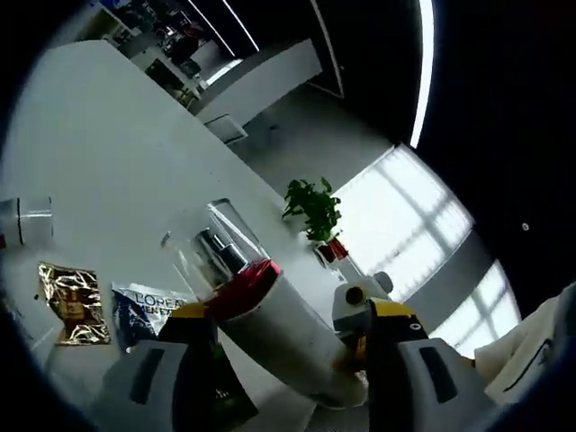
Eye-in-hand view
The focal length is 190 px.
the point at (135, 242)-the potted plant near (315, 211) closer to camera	the point at (135, 242)
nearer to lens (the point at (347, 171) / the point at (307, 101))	the point at (347, 171)
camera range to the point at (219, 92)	211 cm
